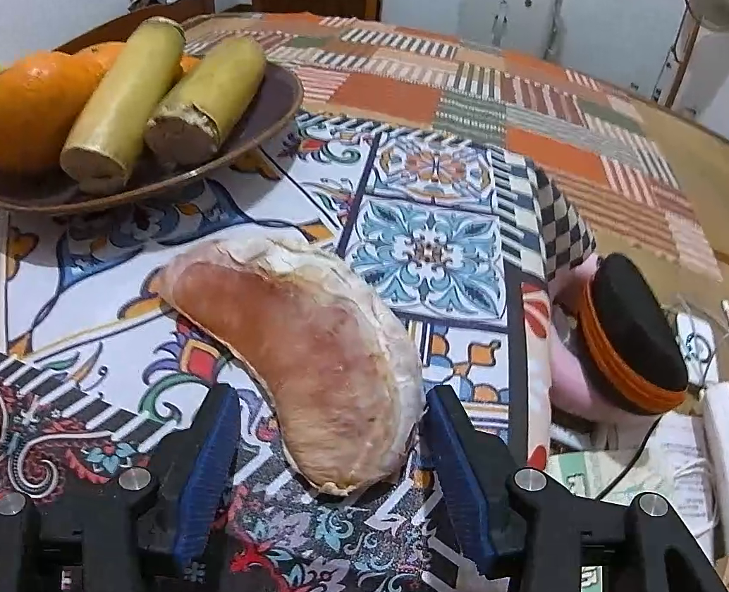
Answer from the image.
Out of the pale pink peeled pomelo wedge @ column 303, row 370 and the surface at column 629, row 215, which is closer in? Reply in plain English.

The pale pink peeled pomelo wedge @ column 303, row 370, by the look of it.

At what distance from the camera does the surface at column 339, row 448 appear? (in m) A rough figure will do. Tell me briefly.

Estimated at 0.11 metres.

what is distance of the surface at column 354, row 378 to the camera
(in m) A rough figure will do. Tell me briefly.

Estimated at 0.12 metres.

